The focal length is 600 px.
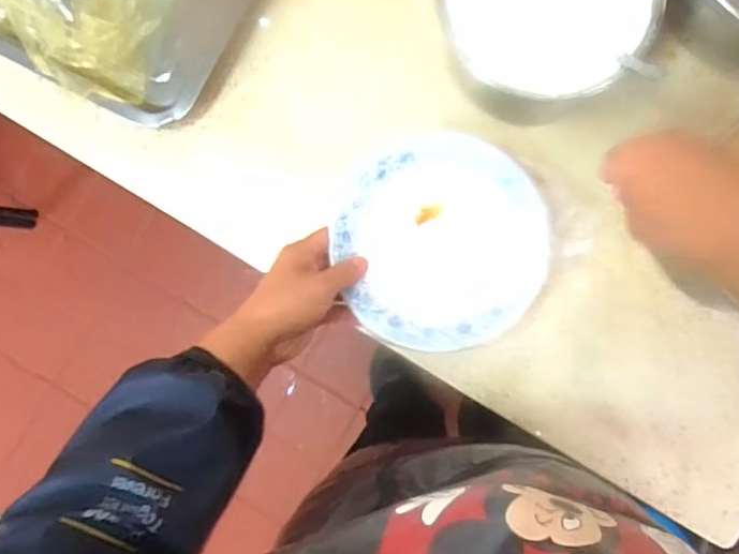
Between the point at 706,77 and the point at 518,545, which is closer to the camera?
the point at 518,545

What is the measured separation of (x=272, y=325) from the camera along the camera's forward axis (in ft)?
1.385

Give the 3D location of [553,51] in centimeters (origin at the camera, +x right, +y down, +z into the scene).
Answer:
(13.0, -15.9, 40.2)

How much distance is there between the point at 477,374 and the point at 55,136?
1.343 feet

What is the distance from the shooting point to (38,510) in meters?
0.334

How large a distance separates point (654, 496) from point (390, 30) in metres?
0.457

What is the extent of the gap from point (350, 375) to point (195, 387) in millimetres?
1042

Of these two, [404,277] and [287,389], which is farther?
[287,389]

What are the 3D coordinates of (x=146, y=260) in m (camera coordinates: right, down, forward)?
(-0.549, -0.043, 1.562)

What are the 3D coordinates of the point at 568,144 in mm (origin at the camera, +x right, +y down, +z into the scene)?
(175, -117, 502)

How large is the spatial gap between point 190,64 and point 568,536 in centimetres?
47.3

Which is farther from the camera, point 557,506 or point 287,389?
point 287,389

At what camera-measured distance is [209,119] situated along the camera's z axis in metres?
0.536

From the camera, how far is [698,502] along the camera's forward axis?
483 millimetres

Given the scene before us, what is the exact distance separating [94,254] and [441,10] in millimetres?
1335

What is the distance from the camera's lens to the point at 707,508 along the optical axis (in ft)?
1.577

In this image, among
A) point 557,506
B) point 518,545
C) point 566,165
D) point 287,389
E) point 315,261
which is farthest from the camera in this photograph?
point 287,389

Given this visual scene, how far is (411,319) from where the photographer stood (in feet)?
1.564

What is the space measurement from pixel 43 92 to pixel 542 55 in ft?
1.332

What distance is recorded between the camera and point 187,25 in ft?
1.743

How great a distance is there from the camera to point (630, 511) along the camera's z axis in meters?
0.303

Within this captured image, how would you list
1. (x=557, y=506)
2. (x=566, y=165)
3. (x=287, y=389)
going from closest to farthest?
(x=557, y=506)
(x=566, y=165)
(x=287, y=389)

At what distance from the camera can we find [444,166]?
0.470 meters
